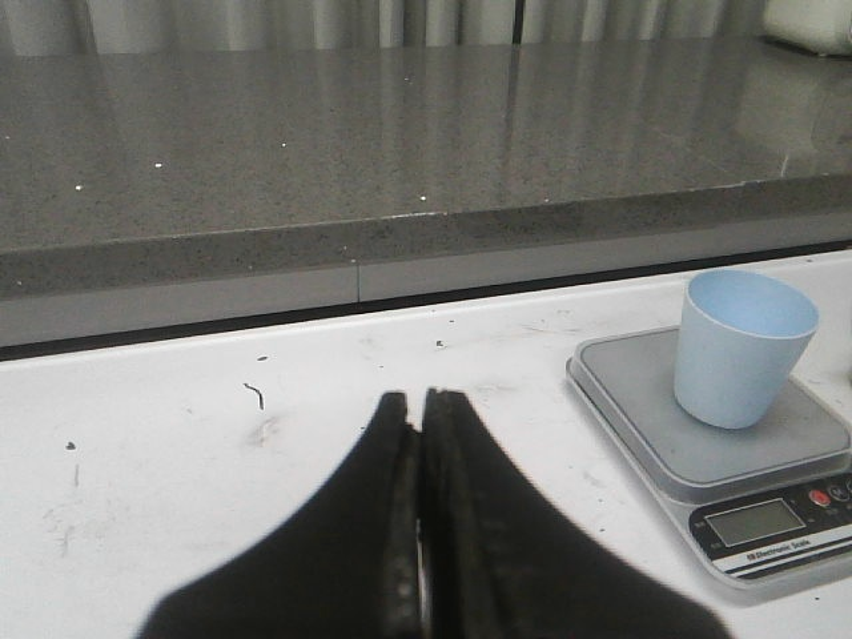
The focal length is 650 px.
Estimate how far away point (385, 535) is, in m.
0.072
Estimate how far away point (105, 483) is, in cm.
41.9
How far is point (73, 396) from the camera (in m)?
0.488
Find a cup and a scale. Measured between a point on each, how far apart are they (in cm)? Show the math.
Cup: at (728, 385), depth ~ 39.6 cm
Scale: at (755, 495), depth ~ 39.5 cm
Offset across the image ~ 6.8 cm
Depth offset = 39.6 - 39.5 = 0.1 cm
Distance = sqrt(offset across the image**2 + depth offset**2) = sqrt(6.8**2 + 0.1**2) = 6.8 cm
